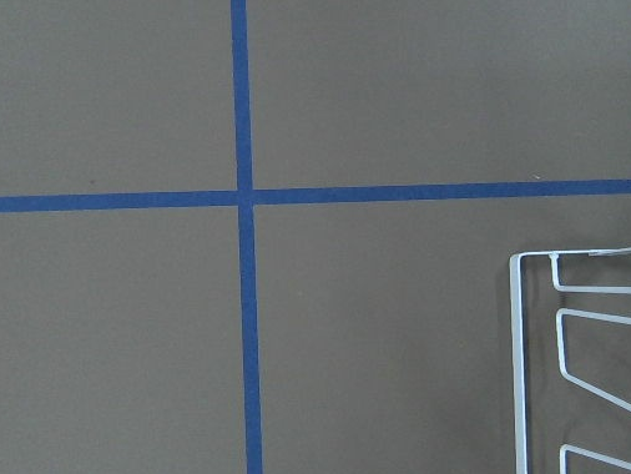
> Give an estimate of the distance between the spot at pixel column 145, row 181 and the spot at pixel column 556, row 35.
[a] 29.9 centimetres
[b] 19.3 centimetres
[a]
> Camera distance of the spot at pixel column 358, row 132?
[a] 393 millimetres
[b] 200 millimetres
[a]
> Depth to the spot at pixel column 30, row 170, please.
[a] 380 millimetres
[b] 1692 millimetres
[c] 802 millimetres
[a]
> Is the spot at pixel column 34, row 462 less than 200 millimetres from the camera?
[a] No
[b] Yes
[a]
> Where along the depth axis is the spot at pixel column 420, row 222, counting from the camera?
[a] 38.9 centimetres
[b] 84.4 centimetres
[a]
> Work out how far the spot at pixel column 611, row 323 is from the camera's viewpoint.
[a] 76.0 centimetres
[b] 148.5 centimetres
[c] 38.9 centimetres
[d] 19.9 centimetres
[c]
